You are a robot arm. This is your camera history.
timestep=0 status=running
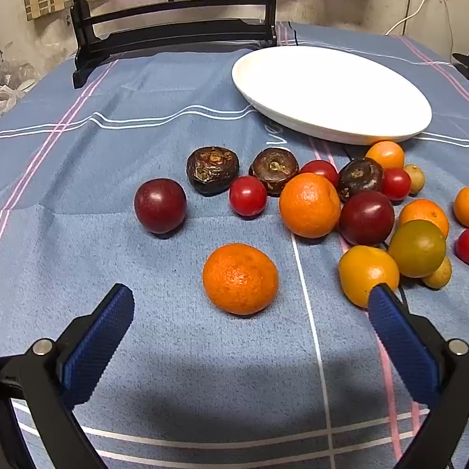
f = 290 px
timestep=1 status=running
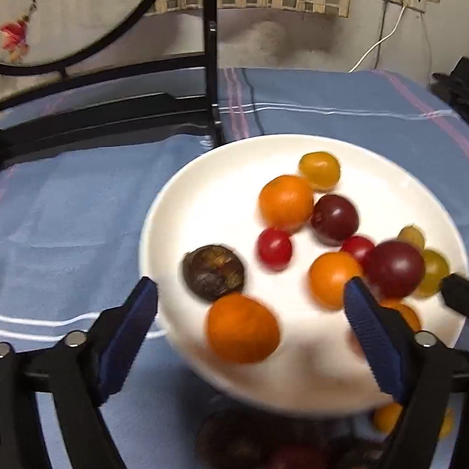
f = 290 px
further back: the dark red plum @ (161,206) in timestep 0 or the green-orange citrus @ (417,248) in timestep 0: The dark red plum.
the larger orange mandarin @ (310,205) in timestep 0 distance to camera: 7.2 inches.
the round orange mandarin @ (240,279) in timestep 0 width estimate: 1.7 inches.
